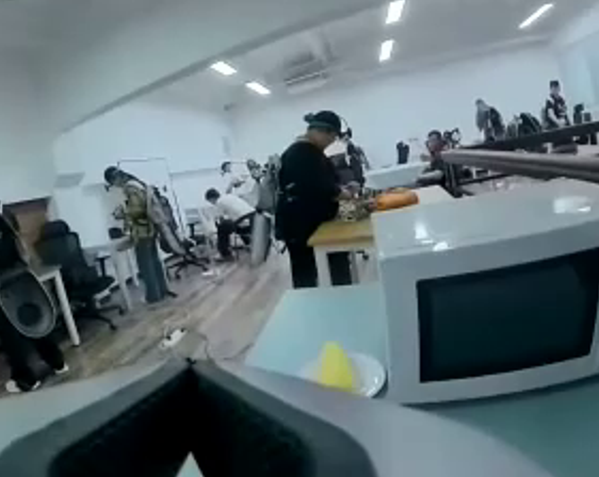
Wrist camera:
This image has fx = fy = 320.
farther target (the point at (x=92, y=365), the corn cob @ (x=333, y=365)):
the point at (x=92, y=365)
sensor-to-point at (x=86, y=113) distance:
2.51 m
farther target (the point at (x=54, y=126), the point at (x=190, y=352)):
the point at (x=54, y=126)
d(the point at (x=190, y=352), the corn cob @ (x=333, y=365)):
1.88 m
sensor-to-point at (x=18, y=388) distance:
1.59 m
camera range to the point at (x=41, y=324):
1.74 m
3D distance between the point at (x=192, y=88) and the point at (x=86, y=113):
3.30 m
